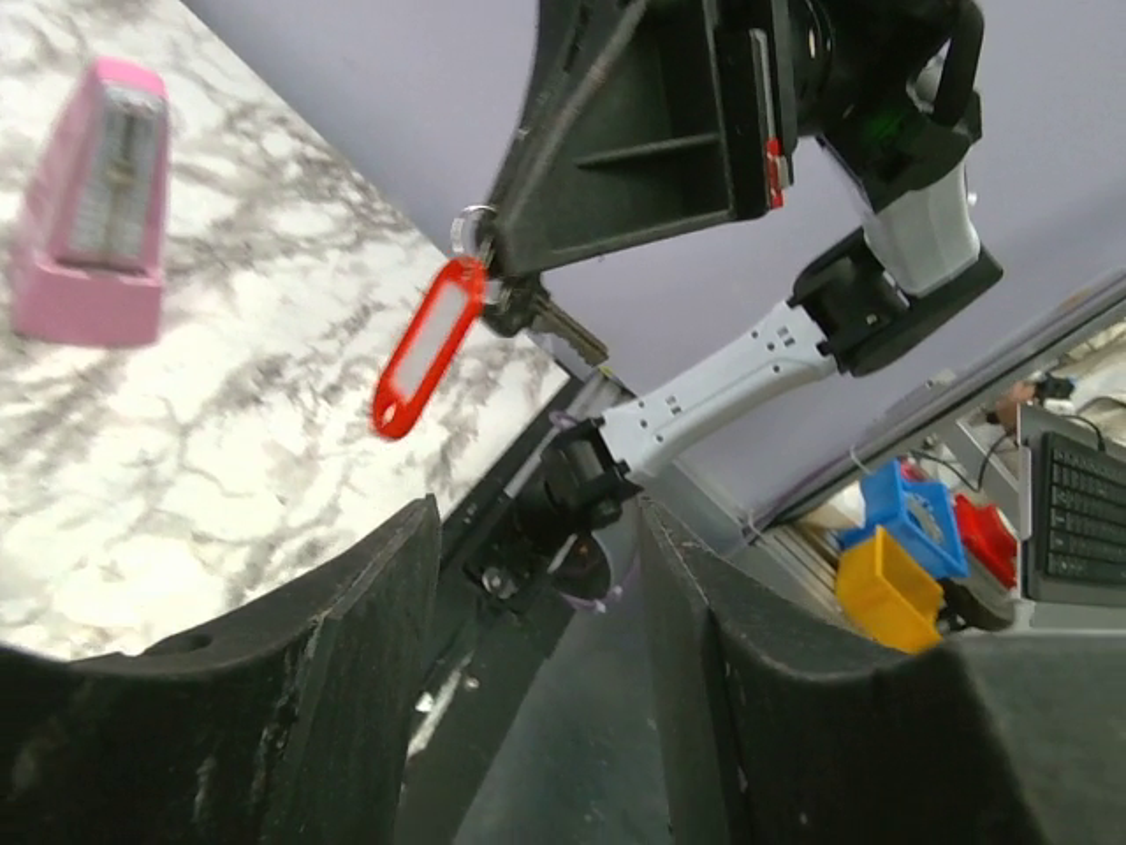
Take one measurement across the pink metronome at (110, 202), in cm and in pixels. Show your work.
True size ≈ 10.5 cm
Edge pixels: (25, 198), (166, 206)
Apparent size = sqrt((166 - 25)^2 + (206 - 198)^2) = 141 px
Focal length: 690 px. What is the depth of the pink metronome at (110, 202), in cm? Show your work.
Distance from the camera = focal length * true size / apparent size = 690 * 10.5 / 141 = 51.4 cm
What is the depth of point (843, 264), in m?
0.522
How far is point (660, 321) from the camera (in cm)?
87.3
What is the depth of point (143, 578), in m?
0.458
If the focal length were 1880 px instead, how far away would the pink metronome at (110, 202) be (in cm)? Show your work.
Distance from the camera = focal length * true size / apparent size = 1880 * 10.5 / 141 = 140.0 cm
